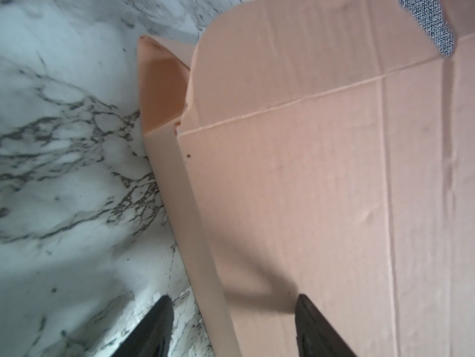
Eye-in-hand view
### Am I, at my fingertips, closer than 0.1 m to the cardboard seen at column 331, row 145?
Yes

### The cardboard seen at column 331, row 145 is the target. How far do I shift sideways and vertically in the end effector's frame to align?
0.038 m right and 0.066 m up

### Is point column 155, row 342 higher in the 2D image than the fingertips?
No

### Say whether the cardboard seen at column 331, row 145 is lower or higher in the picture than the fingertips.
Higher

